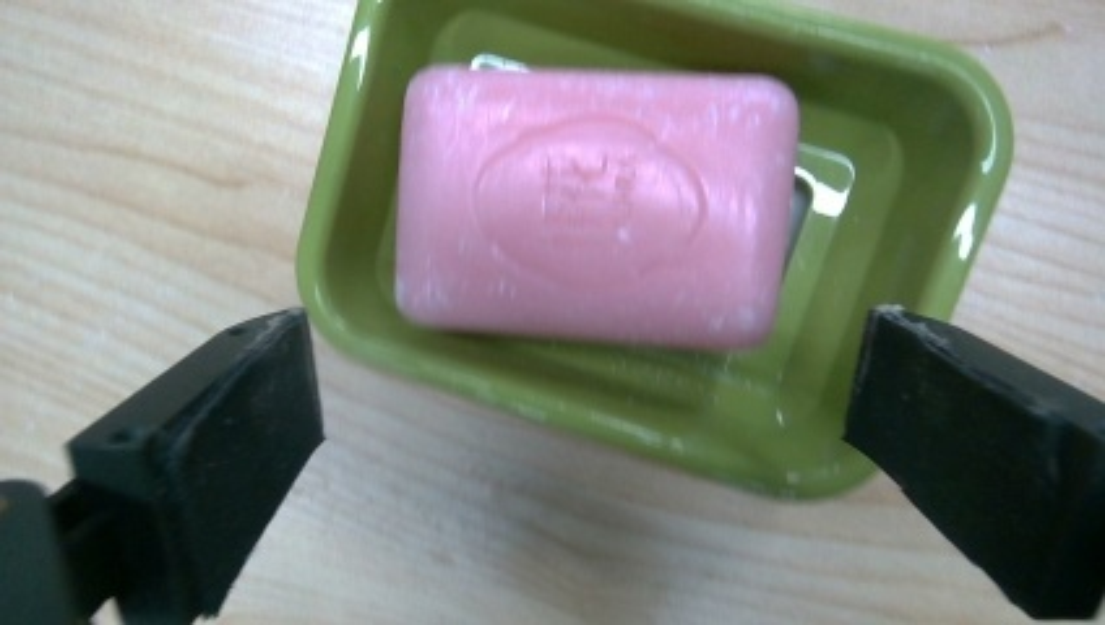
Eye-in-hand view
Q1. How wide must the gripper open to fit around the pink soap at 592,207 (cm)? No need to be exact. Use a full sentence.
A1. The estimated width of the pink soap at 592,207 is 5 cm.

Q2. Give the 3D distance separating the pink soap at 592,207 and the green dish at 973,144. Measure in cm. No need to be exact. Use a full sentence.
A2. The distance from the pink soap at 592,207 to the green dish at 973,144 is 7 cm.

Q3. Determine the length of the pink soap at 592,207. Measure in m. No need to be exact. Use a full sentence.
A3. Physically, the pink soap at 592,207 is about 0.07 m in length.

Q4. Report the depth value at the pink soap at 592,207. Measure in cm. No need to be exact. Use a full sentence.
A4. Seen from the camera, the pink soap at 592,207 lies at a depth of 10 cm.

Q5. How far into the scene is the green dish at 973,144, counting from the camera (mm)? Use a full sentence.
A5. The z-distance from the camera to the green dish at 973,144 is 99 mm.

